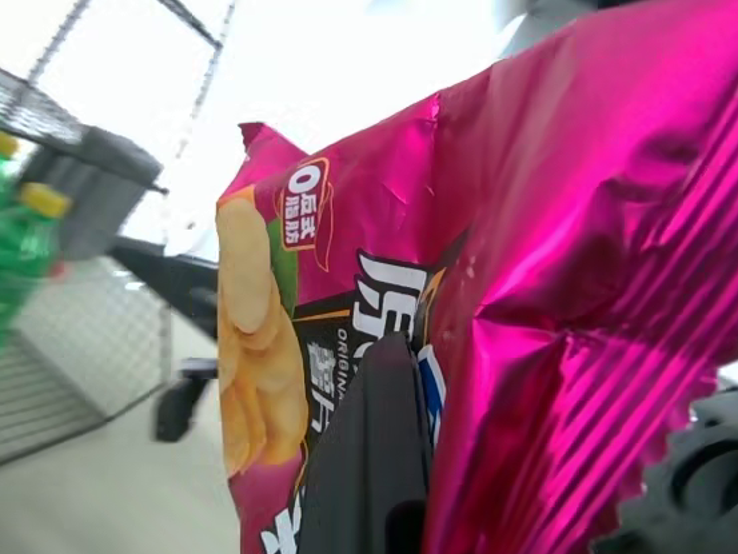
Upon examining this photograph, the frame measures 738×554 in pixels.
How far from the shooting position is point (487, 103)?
0.088 m

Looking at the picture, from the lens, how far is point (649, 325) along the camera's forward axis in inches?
2.53

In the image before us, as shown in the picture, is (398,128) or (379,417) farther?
(398,128)

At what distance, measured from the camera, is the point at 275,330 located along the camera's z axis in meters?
0.146

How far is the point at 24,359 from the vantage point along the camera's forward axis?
1.540 ft

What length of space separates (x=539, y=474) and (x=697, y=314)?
27 mm

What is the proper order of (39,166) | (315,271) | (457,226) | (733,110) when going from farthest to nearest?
1. (39,166)
2. (315,271)
3. (457,226)
4. (733,110)

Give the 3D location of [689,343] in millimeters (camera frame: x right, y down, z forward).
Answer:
(39, 8, 63)

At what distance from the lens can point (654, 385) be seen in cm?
6.3

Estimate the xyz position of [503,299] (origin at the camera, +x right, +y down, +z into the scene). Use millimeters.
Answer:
(17, 3, 67)

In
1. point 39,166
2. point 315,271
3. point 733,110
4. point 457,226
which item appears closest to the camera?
point 733,110

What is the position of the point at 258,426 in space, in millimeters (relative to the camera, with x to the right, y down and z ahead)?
(-32, 43, 149)

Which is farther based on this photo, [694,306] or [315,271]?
[315,271]

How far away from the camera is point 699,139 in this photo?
2.44 inches

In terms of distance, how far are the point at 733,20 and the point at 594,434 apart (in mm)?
51

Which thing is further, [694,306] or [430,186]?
[430,186]

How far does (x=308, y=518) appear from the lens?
67 millimetres

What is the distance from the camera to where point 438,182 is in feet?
0.334

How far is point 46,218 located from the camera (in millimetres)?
396

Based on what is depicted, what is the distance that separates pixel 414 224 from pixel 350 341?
3.0cm

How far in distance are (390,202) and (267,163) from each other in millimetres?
85

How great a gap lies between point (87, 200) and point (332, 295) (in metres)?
0.646
